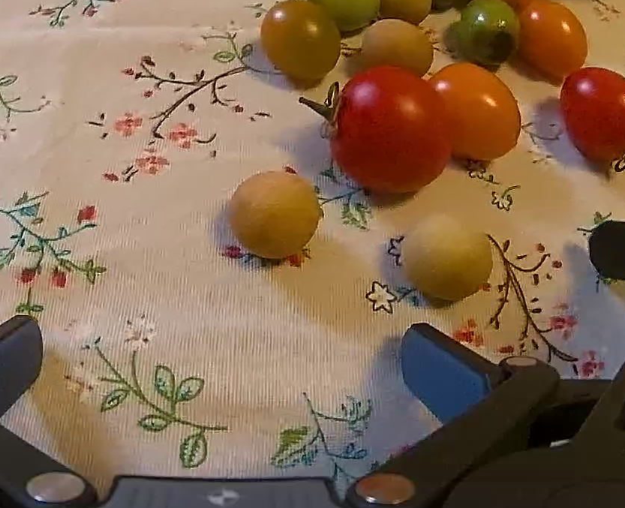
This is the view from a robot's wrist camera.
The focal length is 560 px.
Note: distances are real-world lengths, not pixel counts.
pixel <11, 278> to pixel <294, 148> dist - 10.2 centimetres
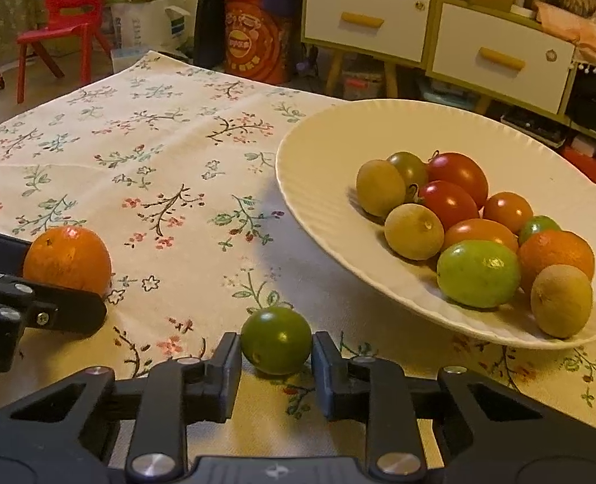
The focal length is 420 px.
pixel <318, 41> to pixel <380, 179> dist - 109.0 centimetres
